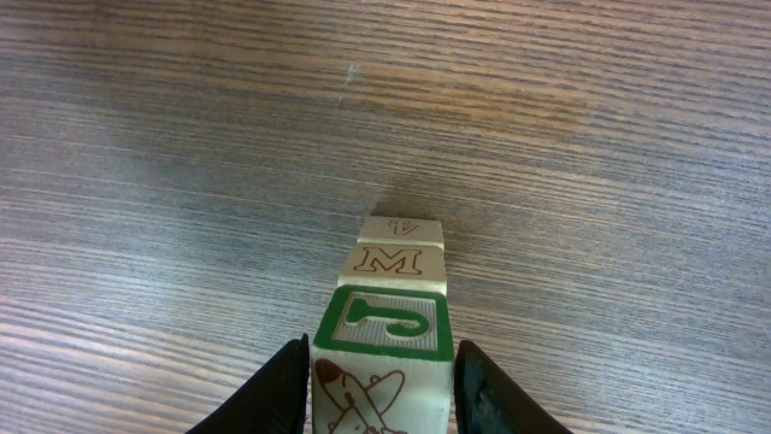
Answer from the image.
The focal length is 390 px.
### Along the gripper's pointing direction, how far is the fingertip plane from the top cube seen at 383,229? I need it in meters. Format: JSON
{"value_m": 0.058}

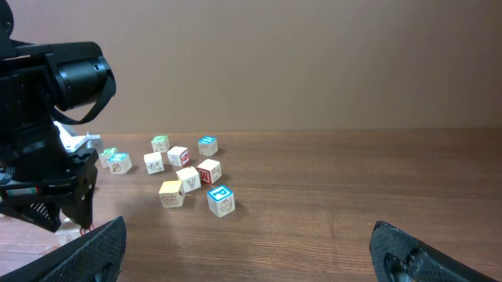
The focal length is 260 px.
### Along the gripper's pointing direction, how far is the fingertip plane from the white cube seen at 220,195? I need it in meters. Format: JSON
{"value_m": 0.229}

